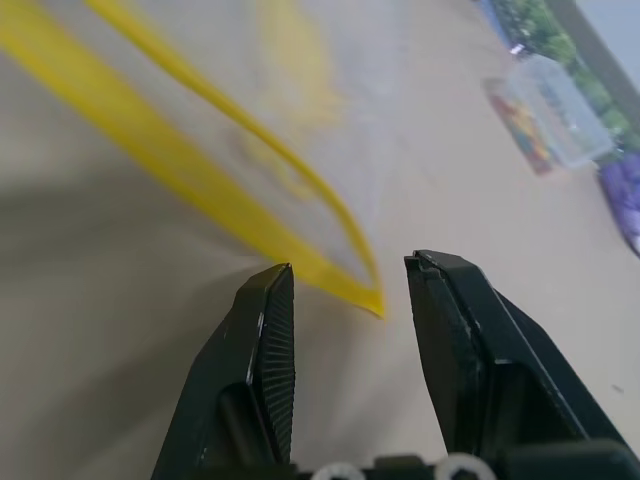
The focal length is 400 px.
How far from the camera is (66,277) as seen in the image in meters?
0.08

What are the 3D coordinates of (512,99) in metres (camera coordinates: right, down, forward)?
(0.168, -0.121, 0.336)

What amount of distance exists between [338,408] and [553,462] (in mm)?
58

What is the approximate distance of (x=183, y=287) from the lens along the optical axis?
0.308ft

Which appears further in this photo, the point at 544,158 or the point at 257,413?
the point at 544,158

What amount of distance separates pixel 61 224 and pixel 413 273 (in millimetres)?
79

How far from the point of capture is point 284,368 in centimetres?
7.7

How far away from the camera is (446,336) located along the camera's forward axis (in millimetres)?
68

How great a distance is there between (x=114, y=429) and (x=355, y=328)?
0.214 feet

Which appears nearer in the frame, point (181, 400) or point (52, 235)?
point (181, 400)

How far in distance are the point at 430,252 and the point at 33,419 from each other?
0.275 ft

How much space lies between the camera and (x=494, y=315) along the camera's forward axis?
0.210 ft

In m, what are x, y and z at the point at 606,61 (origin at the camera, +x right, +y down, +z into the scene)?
(0.413, -0.256, 0.556)

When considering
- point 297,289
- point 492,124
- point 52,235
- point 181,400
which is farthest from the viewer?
point 492,124

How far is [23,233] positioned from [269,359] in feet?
0.19

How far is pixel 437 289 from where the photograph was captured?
73 millimetres

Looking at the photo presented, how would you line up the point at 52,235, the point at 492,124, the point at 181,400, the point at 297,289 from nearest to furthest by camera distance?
the point at 181,400
the point at 52,235
the point at 297,289
the point at 492,124

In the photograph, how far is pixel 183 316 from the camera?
0.299 ft

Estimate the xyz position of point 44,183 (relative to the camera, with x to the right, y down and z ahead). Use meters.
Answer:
(-0.061, -0.013, 0.087)

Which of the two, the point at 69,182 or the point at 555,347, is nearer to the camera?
the point at 555,347

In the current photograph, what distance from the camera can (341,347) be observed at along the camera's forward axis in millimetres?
110

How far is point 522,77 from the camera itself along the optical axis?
33.1cm
